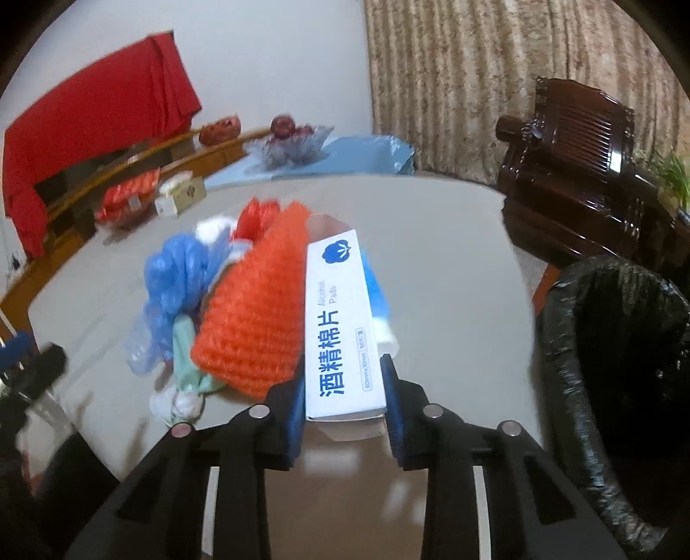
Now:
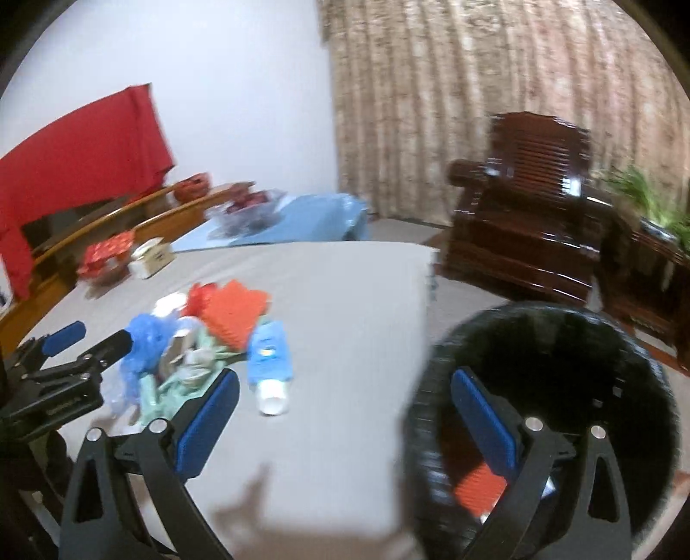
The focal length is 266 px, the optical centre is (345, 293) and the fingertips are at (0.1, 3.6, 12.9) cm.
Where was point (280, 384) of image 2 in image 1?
[386, 324]
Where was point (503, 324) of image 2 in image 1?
[601, 276]
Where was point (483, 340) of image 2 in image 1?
[586, 290]
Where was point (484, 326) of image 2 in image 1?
[588, 275]
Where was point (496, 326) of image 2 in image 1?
[596, 277]
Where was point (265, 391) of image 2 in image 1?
[377, 333]
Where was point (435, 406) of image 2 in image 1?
[576, 352]
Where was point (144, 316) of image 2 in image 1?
[183, 238]
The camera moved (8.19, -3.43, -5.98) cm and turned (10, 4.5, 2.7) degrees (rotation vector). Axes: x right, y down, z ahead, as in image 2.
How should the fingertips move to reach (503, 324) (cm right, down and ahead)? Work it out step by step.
Same point in image 1: (601, 276)
Lens distortion: too large to triangulate
Depth ~ 27.3 cm
Right of the camera ~ 18.7 cm
Down from the camera ~ 3.6 cm
Offset = (right, down, depth) - fingertips = (18.7, 3.6, 27.3) - (0.1, 3.6, 12.9) = (18.6, 0.0, 14.4) cm
Between the fingers? no
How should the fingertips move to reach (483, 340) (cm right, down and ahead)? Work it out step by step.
Same point in image 1: (586, 290)
Lens distortion: too large to triangulate
Depth ~ 27.0 cm
Right of the camera ~ 15.7 cm
Down from the camera ~ 5.3 cm
Offset = (right, down, depth) - fingertips = (15.7, 5.3, 27.0) - (0.1, 3.6, 12.9) = (15.6, 1.7, 14.1) cm
Between the fingers? no
